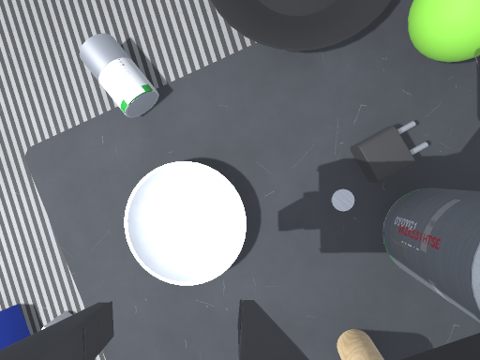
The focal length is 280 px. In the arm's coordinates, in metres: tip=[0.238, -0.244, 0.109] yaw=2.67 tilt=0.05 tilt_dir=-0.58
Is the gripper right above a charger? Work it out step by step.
Charger: at (385, 154)
Spot straight below the gripper: (224, 239)
Offset right in the image ≈ 0.128 m
Offset up in the image ≈ 0.066 m
Image right, in the arm's axes = (cos(yaw), sin(yaw)) = (cos(2.67), sin(2.67)) = (-0.891, 0.454)
Image up, in the arm's axes = (-sin(yaw), cos(yaw)) = (-0.454, -0.891)
Move = offset right × image right + offset up × image up = 0.128 × (-0.891, 0.454) + 0.066 × (-0.454, -0.891) = (-0.144, -0.001) m
New position = tip + move = (0.238, -0.244) + (-0.144, -0.001) = (0.094, -0.245) m
Distance to move = √((-0.144)² + (-0.001)²) = 0.144 m
Lined up (within 0.02 m)? 0.144 ≥ 0.02, so no
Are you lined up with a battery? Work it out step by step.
Battery: at (118, 75)
Spot straight below the gripper: (224, 239)
Offset right in the image ≈ -0.075 m
Offset up in the image ≈ 0.136 m
Image right, in the arm's axes = (cos(yaw), sin(yaw)) = (cos(2.67), sin(2.67)) = (-0.891, 0.454)
Image up, in the arm's axes = (-sin(yaw), cos(yaw)) = (-0.454, -0.891)
Move = offset right × image right + offset up × image up = -0.075 × (-0.891, 0.454) + 0.136 × (-0.454, -0.891) = (0.005, -0.155) m
New position = tip + move = (0.238, -0.244) + (0.005, -0.155) = (0.243, -0.399) m
Distance to move = √(0.005² + (-0.155)²) = 0.155 m
Lined up (within 0.02 m)? 0.155 ≥ 0.02, so no
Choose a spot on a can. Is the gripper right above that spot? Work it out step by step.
Can: at (439, 243)
Spot straight below the gripper: (224, 239)
Offset right in the image ≈ 0.133 m
Offset up in the image ≈ 0.012 m
Image right, in the arm's axes = (cos(yaw), sin(yaw)) = (cos(2.67), sin(2.67)) = (-0.891, 0.454)
Image up, in the arm's axes = (-sin(yaw), cos(yaw)) = (-0.454, -0.891)
Move = offset right × image right + offset up × image up = 0.133 × (-0.891, 0.454) + 0.012 × (-0.454, -0.891) = (-0.124, 0.050) m
New position = tip + move = (0.238, -0.244) + (-0.124, 0.050) = (0.114, -0.194) m
Distance to move = √((-0.124)² + 0.050²) = 0.134 m
Lined up (within 0.02 m)? 0.134 ≥ 0.02, so no
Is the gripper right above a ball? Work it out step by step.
Ball: at (445, 28)
Spot straight below the gripper: (224, 239)
Offset right in the image ≈ 0.157 m
Offset up in the image ≈ 0.145 m
Image right, in the arm's axes = (cos(yaw), sin(yaw)) = (cos(2.67), sin(2.67)) = (-0.891, 0.454)
Image up, in the arm's axes = (-sin(yaw), cos(yaw)) = (-0.454, -0.891)
Move = offset right × image right + offset up × image up = 0.157 × (-0.891, 0.454) + 0.145 × (-0.454, -0.891) = (-0.206, -0.058) m
New position = tip + move = (0.238, -0.244) + (-0.206, -0.058) = (0.032, -0.302) m
Distance to move = √((-0.206)² + (-0.058)²) = 0.214 m
Lined up (within 0.02 m)? 0.214 ≥ 0.02, so no
